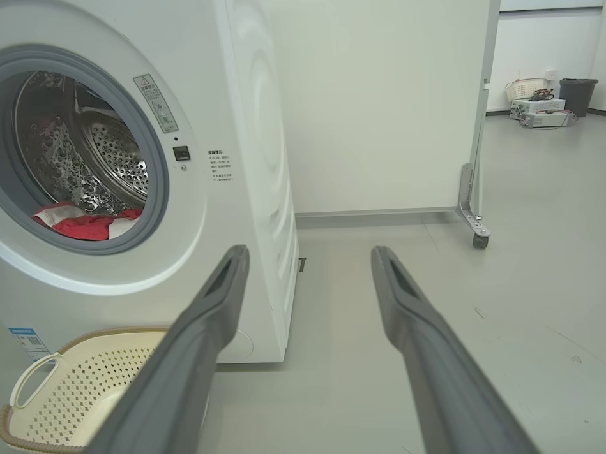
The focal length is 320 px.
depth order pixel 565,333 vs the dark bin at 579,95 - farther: the dark bin at 579,95
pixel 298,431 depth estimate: 52.9 cm
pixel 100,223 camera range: 58.2 cm
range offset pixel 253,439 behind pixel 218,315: 44.3 cm
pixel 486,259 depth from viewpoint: 94.4 cm
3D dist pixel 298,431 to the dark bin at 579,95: 343.4 cm
